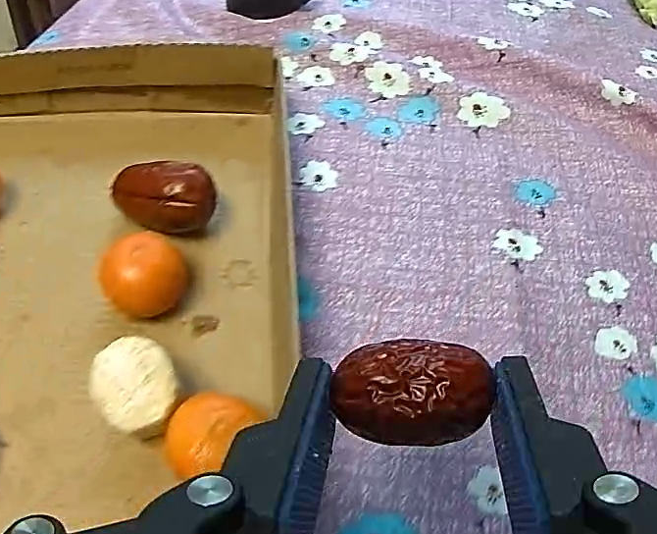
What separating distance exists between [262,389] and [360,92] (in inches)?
7.44

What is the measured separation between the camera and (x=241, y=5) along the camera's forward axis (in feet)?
1.261

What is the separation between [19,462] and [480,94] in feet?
0.931

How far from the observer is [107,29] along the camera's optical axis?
366mm

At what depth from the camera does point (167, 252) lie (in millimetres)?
218

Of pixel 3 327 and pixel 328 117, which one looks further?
pixel 328 117

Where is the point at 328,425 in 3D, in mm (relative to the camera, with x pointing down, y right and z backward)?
(30, 0, -111)

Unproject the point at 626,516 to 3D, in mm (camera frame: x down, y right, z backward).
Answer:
(34, 38, -69)

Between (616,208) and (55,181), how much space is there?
0.273 m

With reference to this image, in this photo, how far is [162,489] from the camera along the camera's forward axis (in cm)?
18.2

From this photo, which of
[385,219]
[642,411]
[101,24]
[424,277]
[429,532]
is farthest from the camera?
[101,24]

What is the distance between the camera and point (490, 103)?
312 mm

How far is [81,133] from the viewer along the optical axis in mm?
294

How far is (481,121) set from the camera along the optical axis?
0.311 metres

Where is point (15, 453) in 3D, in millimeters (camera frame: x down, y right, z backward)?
(66, -110, -184)

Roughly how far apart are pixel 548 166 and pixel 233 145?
159 millimetres

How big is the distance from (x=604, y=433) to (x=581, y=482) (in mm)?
136

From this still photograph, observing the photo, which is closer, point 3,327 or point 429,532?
point 429,532

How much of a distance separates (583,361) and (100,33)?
0.349m

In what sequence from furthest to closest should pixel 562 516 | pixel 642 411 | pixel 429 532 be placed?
pixel 642 411 > pixel 429 532 > pixel 562 516

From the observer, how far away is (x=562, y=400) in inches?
8.16

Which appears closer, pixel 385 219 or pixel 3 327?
pixel 3 327

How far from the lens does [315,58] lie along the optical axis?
344mm
